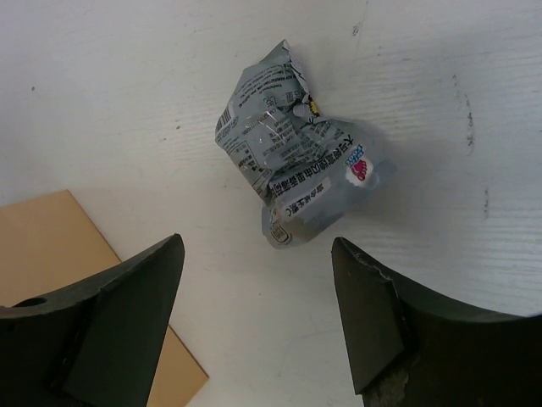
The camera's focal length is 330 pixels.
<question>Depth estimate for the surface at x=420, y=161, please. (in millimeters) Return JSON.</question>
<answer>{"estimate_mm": 161}</answer>
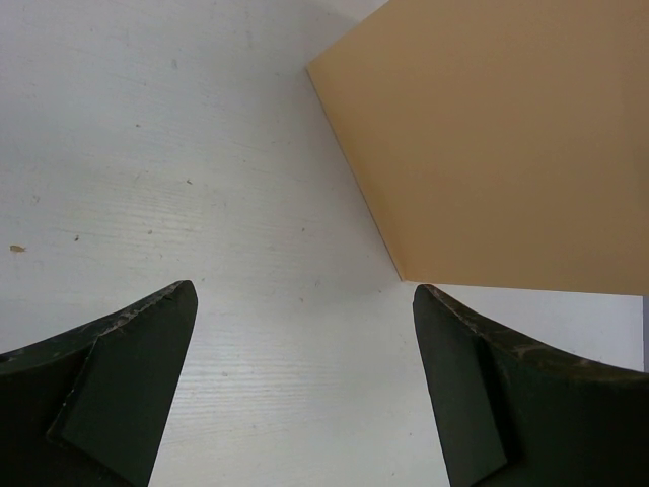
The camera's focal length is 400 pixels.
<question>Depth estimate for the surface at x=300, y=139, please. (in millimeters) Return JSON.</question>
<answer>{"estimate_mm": 322}</answer>
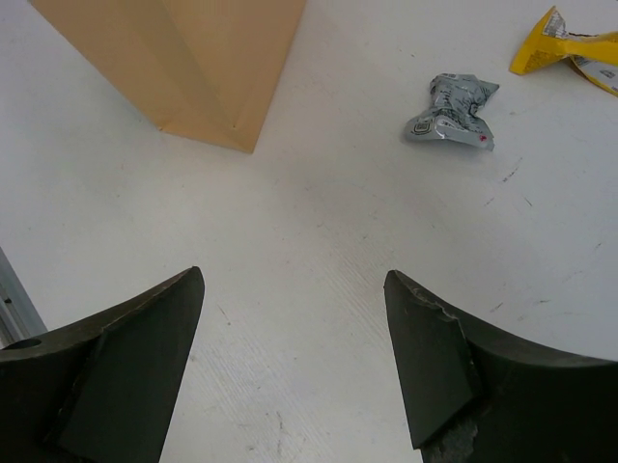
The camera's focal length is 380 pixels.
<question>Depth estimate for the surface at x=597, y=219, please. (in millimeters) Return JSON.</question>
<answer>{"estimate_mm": 369}</answer>
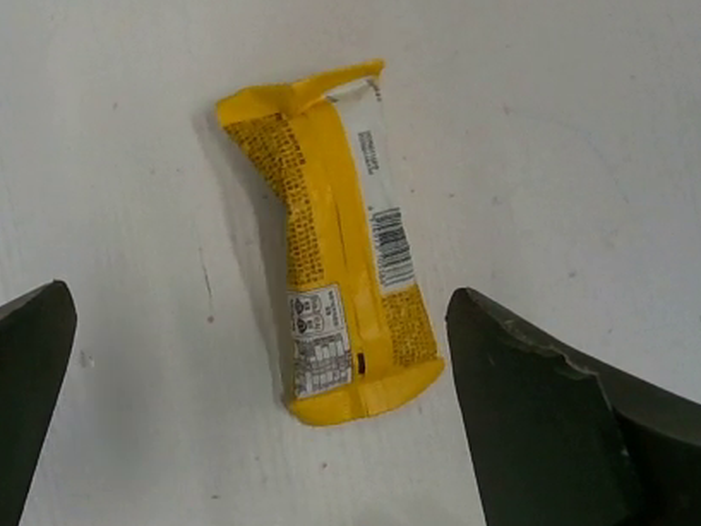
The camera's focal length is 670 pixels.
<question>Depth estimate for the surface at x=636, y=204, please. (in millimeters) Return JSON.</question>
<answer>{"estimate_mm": 317}</answer>
